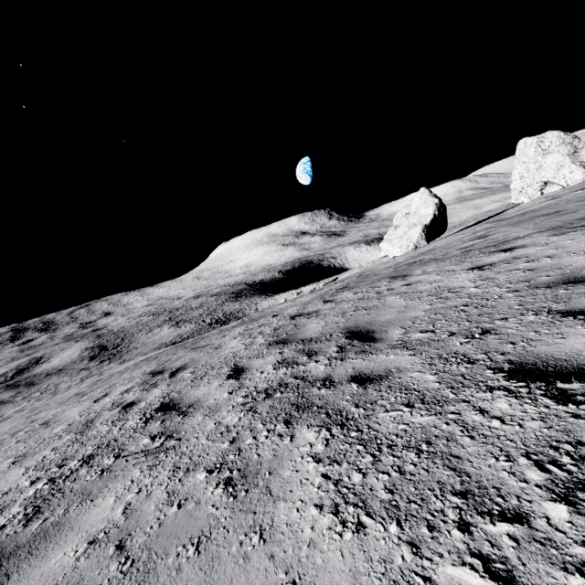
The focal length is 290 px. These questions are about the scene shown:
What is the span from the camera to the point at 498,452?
4.89 ft

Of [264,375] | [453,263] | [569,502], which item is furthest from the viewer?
[453,263]

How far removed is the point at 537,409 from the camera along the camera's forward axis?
1.68 meters

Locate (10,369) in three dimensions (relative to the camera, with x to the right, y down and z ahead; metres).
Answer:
(-73.81, 20.22, 76.56)

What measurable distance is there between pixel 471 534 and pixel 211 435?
220 centimetres

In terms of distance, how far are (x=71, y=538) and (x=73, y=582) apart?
0.47 meters

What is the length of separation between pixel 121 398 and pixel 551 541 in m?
6.28

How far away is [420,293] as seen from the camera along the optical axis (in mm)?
5258

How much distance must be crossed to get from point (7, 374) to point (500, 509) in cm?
10356

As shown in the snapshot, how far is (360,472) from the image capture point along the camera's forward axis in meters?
1.69

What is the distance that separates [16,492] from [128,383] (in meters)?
4.26

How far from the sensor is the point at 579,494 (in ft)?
3.84

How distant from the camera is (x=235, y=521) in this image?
1.65m

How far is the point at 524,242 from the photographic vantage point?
598 cm

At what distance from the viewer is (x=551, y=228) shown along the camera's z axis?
6254 mm

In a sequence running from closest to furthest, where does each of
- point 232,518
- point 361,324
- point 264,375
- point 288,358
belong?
point 232,518
point 264,375
point 288,358
point 361,324

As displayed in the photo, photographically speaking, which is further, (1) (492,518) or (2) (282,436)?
(2) (282,436)

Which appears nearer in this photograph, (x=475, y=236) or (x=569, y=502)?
(x=569, y=502)

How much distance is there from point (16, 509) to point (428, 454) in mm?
3537

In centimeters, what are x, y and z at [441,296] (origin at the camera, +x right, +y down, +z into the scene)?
(236, 6, 461)

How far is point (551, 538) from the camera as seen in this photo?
3.49ft

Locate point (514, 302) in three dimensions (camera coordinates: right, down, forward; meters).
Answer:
(2.54, 0.11, 3.36)

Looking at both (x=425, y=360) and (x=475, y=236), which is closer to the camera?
(x=425, y=360)
